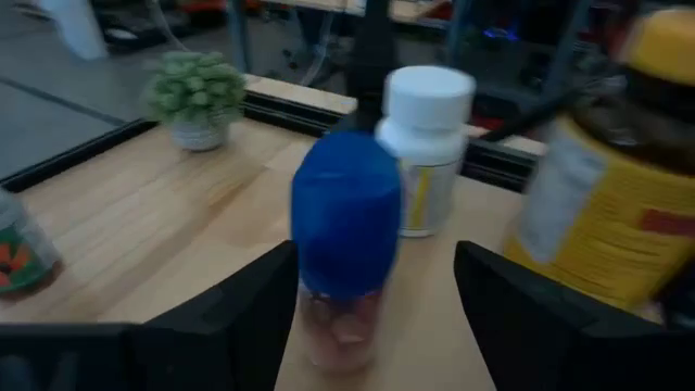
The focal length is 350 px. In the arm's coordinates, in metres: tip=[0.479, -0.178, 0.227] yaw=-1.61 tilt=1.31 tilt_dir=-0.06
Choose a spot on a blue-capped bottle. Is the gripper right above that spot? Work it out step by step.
Blue-capped bottle: at (345, 183)
Spot straight below the gripper: (378, 279)
Error right in the picture ≈ -0.013 m
Error up in the picture ≈ 0.018 m
Picture right, in the arm's axes = (cos(yaw), sin(yaw)) = (cos(-1.61), sin(-1.61)) = (-0.039, -0.999)
Picture up, in the arm's axes = (-sin(yaw), cos(yaw)) = (0.999, -0.039)
Move = error right × picture right + error up × picture up = -0.013 × (-0.039, -0.999) + 0.018 × (0.999, -0.039) = (0.018, 0.012) m
Goal = tip + move = (0.479, -0.178) + (0.018, 0.012) = (0.497, -0.166) m
Distance to move = √(0.018² + 0.012²) = 0.022 m
Lined up (within 0.02 m)? 0.022 ≥ 0.02, so no
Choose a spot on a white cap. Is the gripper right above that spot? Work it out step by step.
White cap: at (430, 92)
Spot straight below the gripper: (378, 279)
Error right in the picture ≈ 0.028 m
Error up in the picture ≈ 0.095 m
Picture right, in the arm's axes = (cos(yaw), sin(yaw)) = (cos(-1.61), sin(-1.61)) = (-0.039, -0.999)
Picture up, in the arm's axes = (-sin(yaw), cos(yaw)) = (0.999, -0.039)
Move = error right × picture right + error up × picture up = 0.028 × (-0.039, -0.999) + 0.095 × (0.999, -0.039) = (0.094, -0.032) m
Goal = tip + move = (0.479, -0.178) + (0.094, -0.032) = (0.573, -0.210) m
Distance to move = √(0.094² + (-0.032)²) = 0.099 m
Lined up (within 0.02 m)? 0.099 ≥ 0.02, so no
